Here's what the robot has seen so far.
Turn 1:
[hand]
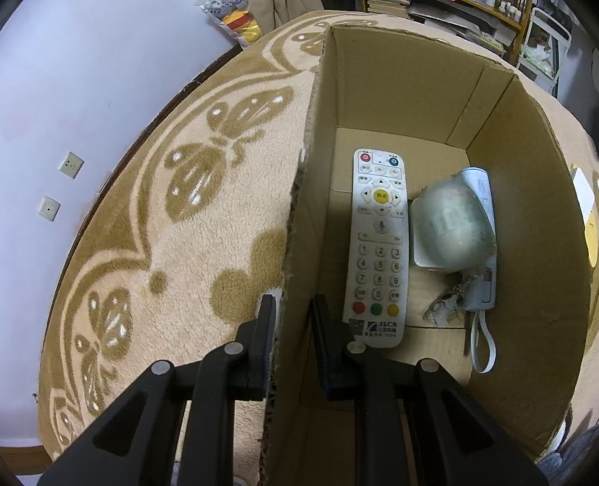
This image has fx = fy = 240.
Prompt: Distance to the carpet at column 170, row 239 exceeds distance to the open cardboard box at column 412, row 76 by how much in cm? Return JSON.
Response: {"estimate_cm": 8.3}

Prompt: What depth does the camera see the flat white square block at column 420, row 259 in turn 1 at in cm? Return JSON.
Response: {"estimate_cm": 14.2}

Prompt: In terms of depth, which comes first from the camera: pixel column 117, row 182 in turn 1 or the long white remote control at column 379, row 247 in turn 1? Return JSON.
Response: {"estimate": "long white remote control at column 379, row 247 in turn 1"}

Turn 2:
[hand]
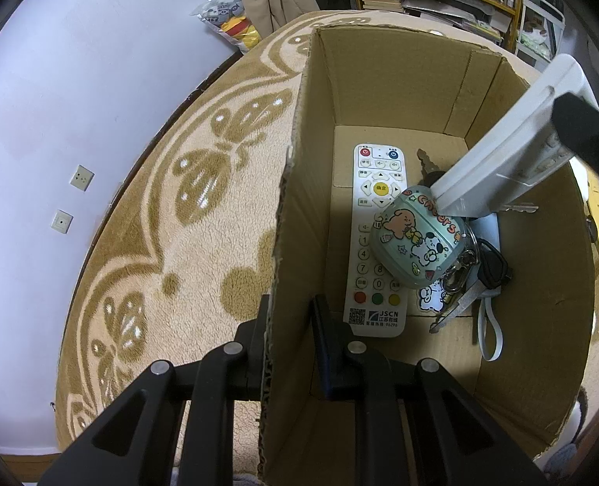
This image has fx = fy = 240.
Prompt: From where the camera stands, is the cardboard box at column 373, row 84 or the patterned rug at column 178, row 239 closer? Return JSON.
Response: {"estimate": "cardboard box"}

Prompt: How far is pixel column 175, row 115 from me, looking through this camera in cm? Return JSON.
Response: {"estimate_cm": 87.2}

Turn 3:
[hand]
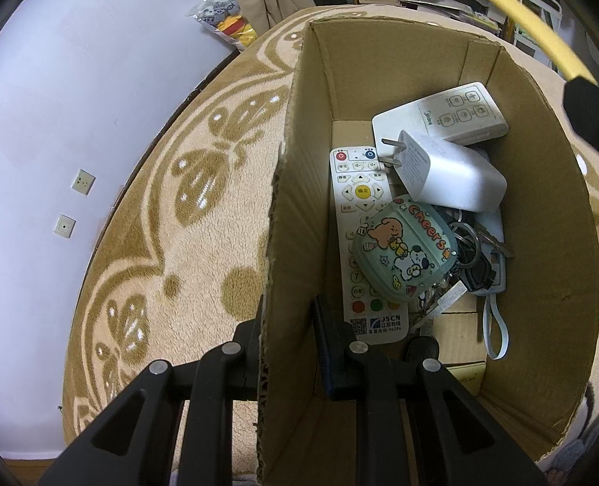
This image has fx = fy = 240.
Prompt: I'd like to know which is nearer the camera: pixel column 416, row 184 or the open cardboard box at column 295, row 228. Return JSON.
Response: {"estimate": "open cardboard box at column 295, row 228"}

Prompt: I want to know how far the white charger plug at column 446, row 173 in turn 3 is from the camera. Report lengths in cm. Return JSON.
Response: {"estimate_cm": 10.3}

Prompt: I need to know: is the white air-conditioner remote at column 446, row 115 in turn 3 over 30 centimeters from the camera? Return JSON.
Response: {"estimate": false}

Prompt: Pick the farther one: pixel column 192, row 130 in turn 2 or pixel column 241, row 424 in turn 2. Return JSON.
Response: {"estimate": "pixel column 192, row 130 in turn 2"}

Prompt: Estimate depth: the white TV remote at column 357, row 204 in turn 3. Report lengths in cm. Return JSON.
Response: {"estimate_cm": 15.9}

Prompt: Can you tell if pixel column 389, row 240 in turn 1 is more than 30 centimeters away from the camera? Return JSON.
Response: {"estimate": false}

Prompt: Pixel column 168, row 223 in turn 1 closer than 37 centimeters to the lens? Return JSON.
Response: {"estimate": true}

